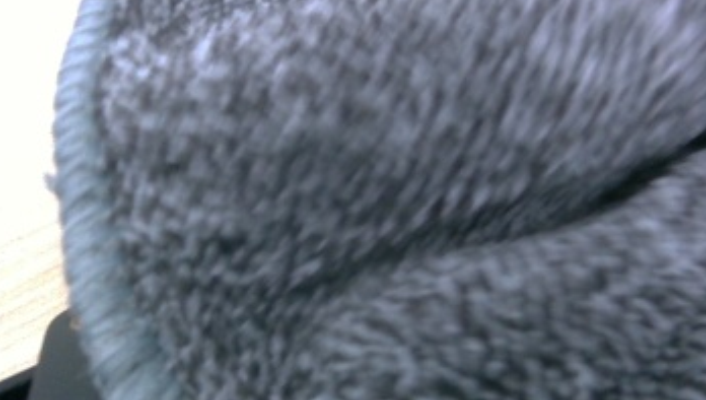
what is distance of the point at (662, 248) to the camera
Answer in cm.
Roughly 5.2 cm.
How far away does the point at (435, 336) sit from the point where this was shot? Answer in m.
Roughly 0.049 m.
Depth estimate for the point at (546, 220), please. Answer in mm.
Roughly 56 mm.
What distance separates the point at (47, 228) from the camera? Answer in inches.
Roughly 4.5 in.
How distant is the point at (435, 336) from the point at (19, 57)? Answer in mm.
Roughly 165 mm.
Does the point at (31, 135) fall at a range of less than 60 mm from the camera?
No.
